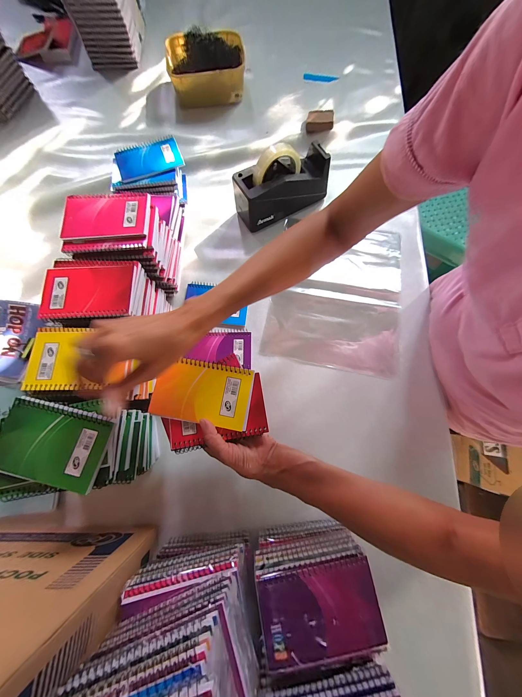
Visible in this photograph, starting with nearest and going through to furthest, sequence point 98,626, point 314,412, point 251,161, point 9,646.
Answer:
1. point 9,646
2. point 98,626
3. point 314,412
4. point 251,161

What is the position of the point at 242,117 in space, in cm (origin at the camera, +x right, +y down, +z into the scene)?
(-5.2, -65.7, 67.6)

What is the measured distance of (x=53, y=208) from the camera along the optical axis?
0.557 meters

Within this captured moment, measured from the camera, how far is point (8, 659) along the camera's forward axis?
0.169 metres

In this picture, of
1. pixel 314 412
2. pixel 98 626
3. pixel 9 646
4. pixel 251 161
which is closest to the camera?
pixel 9 646

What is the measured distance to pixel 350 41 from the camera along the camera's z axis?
2.486 ft

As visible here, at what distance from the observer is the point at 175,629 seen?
8.18 inches

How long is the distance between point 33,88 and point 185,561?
3.893ft

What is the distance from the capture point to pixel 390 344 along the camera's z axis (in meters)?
0.465

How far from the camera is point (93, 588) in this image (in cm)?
24.5

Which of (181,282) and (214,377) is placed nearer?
(214,377)

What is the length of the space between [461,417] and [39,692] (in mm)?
592

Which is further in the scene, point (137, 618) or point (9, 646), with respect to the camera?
point (137, 618)

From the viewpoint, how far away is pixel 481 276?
0.742ft

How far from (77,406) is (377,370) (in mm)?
478

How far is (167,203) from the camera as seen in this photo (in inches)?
18.81

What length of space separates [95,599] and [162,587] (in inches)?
2.67

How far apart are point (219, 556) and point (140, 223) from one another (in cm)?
49.0

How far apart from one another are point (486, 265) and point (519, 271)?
3.2 centimetres

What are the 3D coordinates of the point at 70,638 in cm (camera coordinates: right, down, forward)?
(-16.5, 25.2, 20.6)

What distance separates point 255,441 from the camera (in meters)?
0.323

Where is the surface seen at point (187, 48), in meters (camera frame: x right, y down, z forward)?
(-0.186, -0.765, 0.605)
